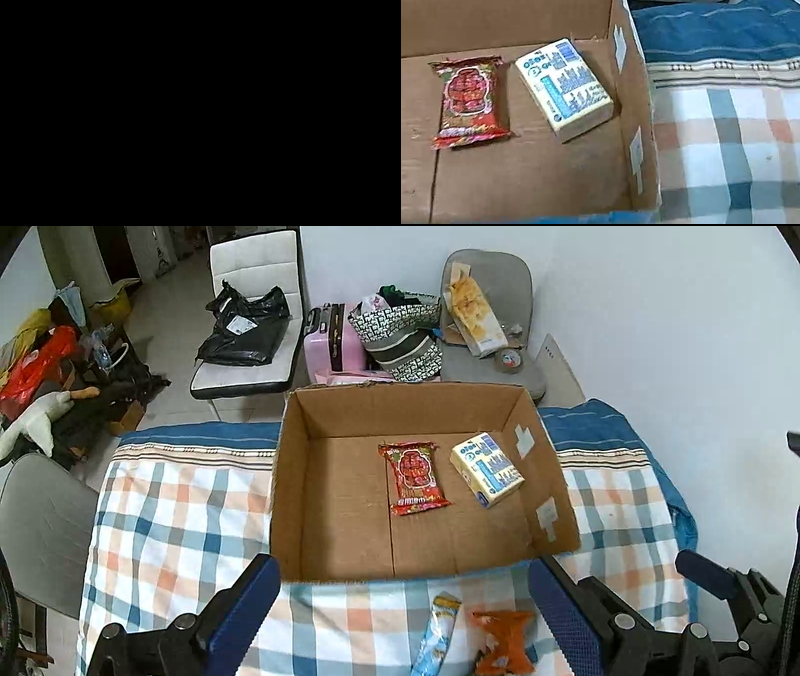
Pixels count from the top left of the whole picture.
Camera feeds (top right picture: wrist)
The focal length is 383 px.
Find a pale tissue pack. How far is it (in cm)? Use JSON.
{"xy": [565, 89], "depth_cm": 36.7}
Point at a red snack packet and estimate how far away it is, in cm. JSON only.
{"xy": [468, 102], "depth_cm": 39.8}
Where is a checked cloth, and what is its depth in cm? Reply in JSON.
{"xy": [765, 166], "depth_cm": 35.2}
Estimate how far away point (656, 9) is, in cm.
47.8
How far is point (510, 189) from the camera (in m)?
0.374
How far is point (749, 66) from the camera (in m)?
0.406
